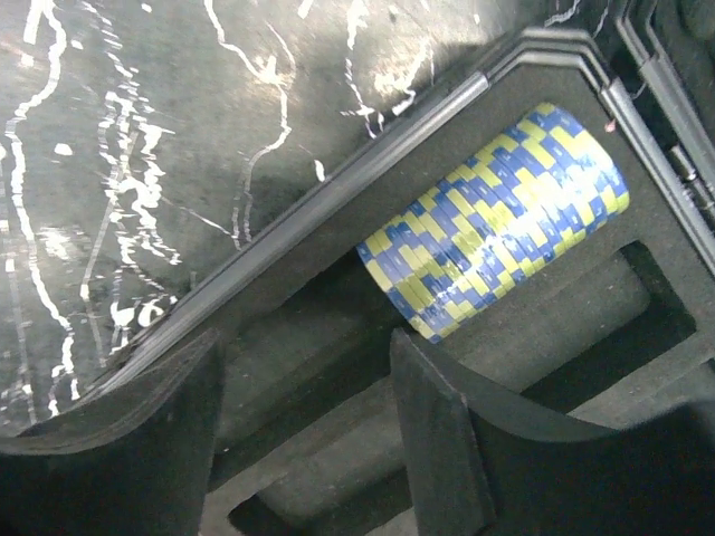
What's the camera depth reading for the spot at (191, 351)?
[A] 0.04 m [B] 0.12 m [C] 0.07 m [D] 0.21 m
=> B
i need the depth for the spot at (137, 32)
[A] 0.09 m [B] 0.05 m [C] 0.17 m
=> C
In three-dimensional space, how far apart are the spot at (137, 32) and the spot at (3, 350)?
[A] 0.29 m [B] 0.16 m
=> B
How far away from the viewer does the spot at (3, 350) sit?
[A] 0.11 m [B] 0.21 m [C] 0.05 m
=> B
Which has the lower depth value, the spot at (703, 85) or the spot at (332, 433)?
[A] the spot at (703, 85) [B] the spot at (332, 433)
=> A
